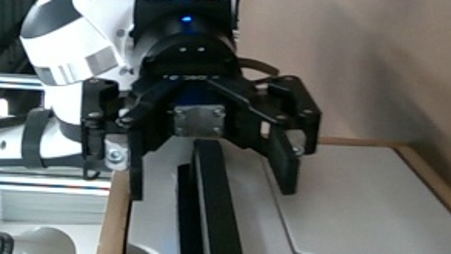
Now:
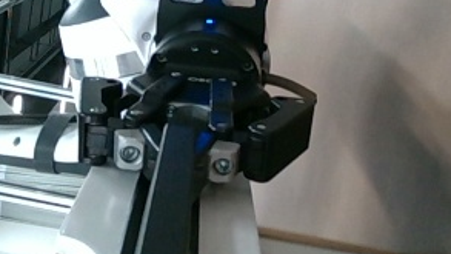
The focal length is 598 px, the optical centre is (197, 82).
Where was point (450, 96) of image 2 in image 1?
out of view
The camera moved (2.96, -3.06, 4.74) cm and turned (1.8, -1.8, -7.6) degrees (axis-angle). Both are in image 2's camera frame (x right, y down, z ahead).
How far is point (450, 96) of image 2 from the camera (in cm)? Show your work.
In image 1: out of view, so can't triangulate
Estimated depth: about 35.5 cm
